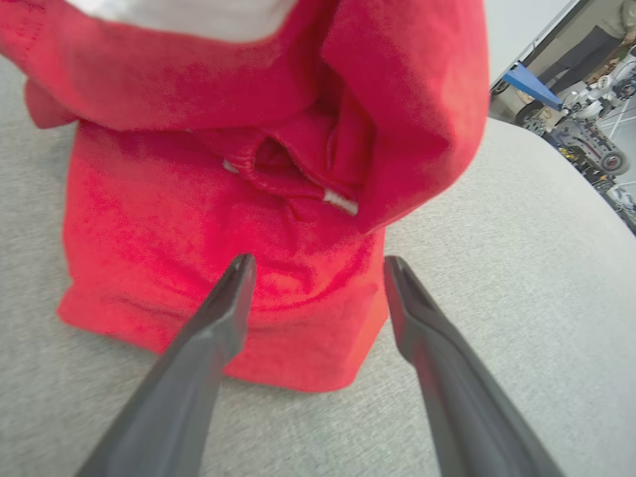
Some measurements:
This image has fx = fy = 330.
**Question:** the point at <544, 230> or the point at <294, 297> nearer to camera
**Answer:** the point at <294, 297>

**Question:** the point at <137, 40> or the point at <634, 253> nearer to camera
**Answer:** the point at <137, 40>

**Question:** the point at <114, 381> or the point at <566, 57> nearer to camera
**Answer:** the point at <114, 381>

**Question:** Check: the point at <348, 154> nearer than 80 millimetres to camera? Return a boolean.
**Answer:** false

